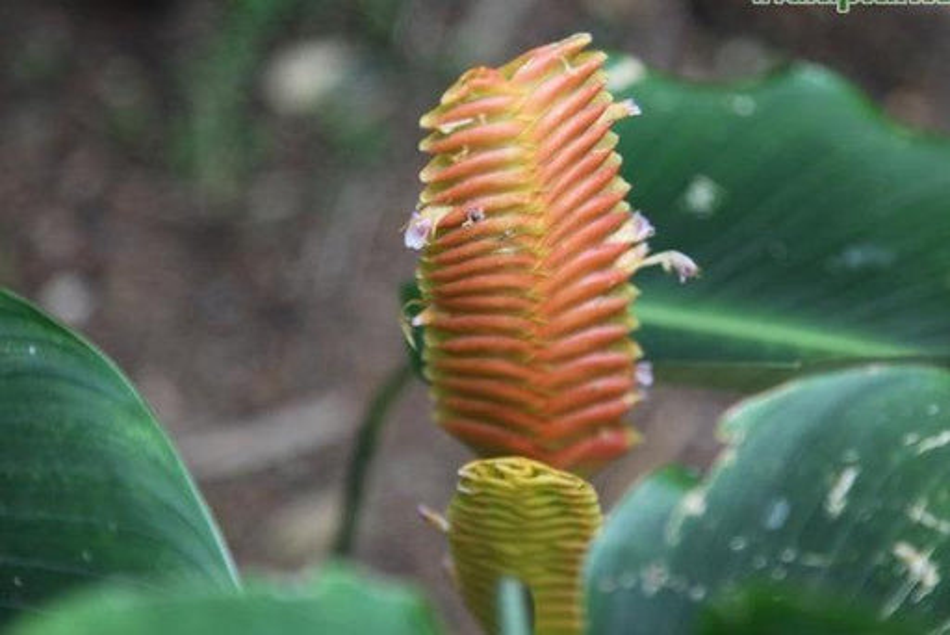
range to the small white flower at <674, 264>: 65.9 cm
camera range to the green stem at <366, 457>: 86.8 cm
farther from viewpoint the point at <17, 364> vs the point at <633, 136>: the point at <633, 136>
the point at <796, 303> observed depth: 79.9 cm
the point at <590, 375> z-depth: 62.4 cm
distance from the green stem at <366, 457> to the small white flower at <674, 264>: 23.9 cm
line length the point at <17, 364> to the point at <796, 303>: 28.0 cm
